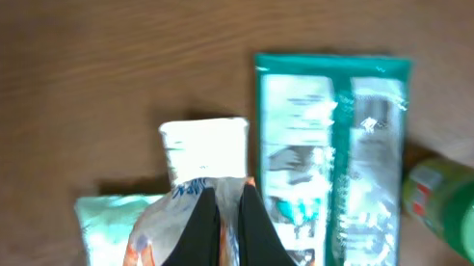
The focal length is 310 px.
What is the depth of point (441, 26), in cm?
29.6
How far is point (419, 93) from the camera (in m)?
0.298
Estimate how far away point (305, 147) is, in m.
0.278
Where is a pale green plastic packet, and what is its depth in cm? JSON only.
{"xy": [333, 97], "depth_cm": 27.9}
